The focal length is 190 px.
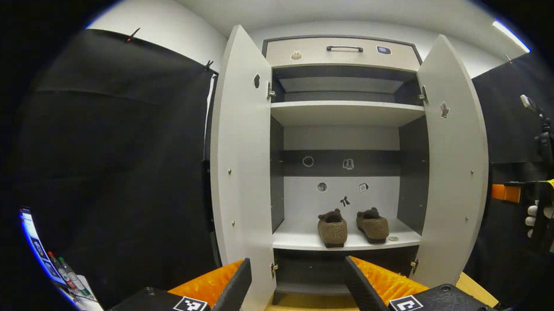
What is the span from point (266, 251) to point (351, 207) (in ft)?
1.39

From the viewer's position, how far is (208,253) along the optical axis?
1036mm

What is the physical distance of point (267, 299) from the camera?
376 mm

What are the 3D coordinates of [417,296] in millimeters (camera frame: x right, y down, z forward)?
(67, 77, 46)

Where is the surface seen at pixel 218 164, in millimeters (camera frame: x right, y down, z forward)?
(-85, 13, 266)

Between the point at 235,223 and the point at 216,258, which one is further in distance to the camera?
the point at 216,258

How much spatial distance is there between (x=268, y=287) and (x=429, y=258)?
1.494ft

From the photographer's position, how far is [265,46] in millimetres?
553

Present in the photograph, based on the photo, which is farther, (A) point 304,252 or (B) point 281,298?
(A) point 304,252

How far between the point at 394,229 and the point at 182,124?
116.4cm

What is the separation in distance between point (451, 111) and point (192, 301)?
53.5 centimetres

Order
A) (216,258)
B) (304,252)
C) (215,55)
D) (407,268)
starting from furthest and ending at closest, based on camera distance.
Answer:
(215,55), (216,258), (304,252), (407,268)

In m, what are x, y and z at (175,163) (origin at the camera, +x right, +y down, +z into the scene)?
(-0.561, 0.032, 0.926)

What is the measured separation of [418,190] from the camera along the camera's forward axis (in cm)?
45.7

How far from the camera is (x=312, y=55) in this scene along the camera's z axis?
0.51m

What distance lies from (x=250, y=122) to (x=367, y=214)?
47.1 cm

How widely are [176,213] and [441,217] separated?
114.2 cm

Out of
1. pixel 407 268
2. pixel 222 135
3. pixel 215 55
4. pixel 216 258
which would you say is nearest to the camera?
pixel 222 135

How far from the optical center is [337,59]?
0.49 meters

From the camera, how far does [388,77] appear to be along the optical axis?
1.673ft

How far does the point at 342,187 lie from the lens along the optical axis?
70.0 cm

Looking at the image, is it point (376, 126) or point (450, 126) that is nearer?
point (450, 126)

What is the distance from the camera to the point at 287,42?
537mm
